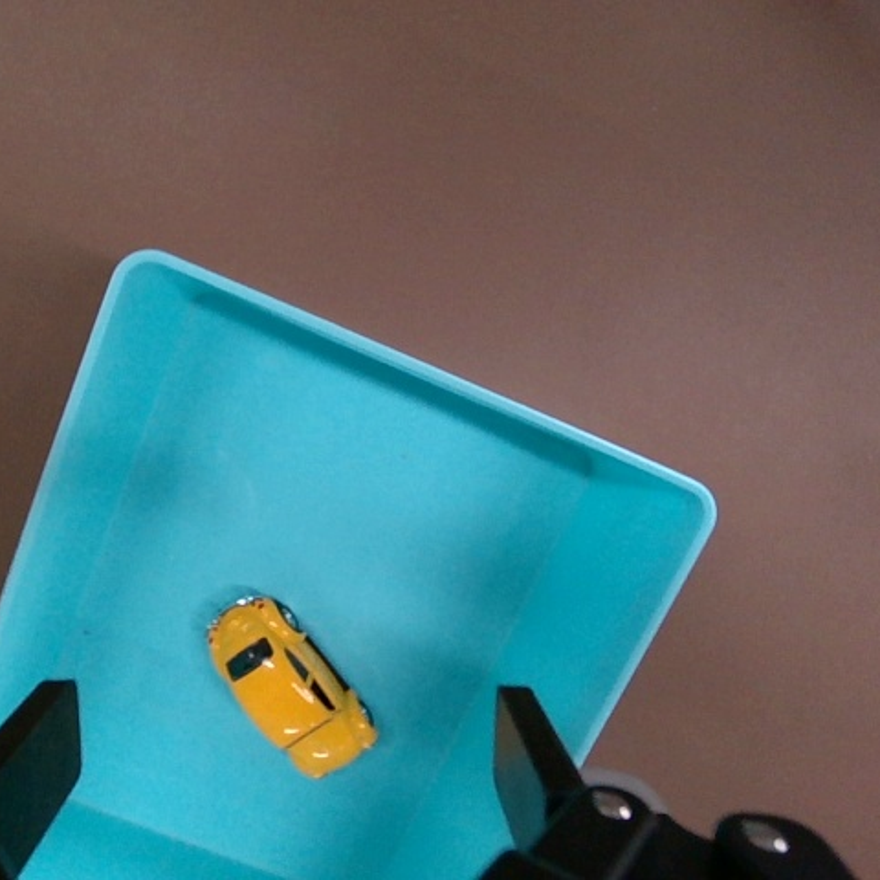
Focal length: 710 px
- Camera-to-turquoise bin near x=464, y=545 range? No need to be exact.
- The camera is 0.37 m from the turquoise bin near x=464, y=545.
- Does a 0.07 m opening suffice to grasp the yellow beetle car near x=285, y=682 across its width?
- yep
- Measure how far the yellow beetle car near x=285, y=682 and the turquoise bin near x=464, y=545 are from each other. No need to be exact.
- 0.12 m or so.
- How far does the camera sit from the yellow beetle car near x=285, y=682? No need to be exact.
- 0.35 m from the camera.
